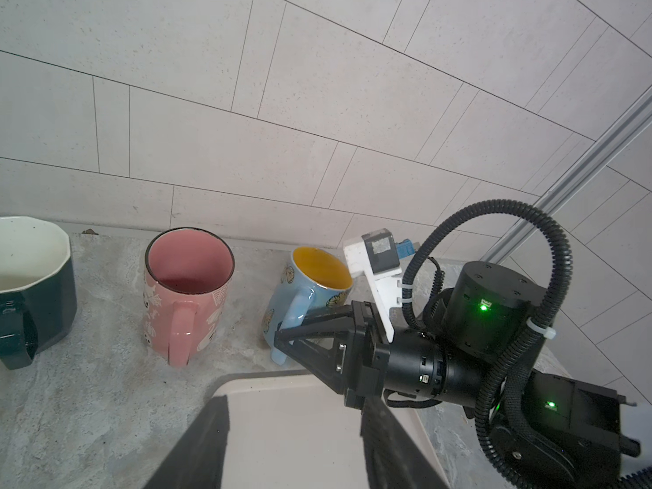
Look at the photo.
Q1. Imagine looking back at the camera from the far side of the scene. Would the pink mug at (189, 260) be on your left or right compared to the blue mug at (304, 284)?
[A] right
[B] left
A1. A

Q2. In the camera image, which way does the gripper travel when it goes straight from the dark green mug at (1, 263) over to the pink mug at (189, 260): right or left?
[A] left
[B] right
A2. B

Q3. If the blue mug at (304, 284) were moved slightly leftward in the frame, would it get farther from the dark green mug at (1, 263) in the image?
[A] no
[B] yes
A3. A

